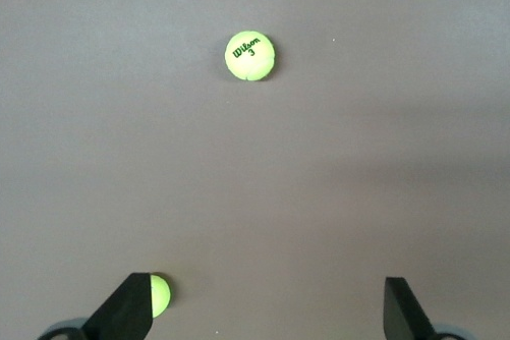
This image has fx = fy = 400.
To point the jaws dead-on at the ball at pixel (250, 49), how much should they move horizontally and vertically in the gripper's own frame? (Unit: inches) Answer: Go 1.9 inches left and 6.5 inches up.
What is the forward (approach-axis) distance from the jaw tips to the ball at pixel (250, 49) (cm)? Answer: Still 37.9 centimeters.
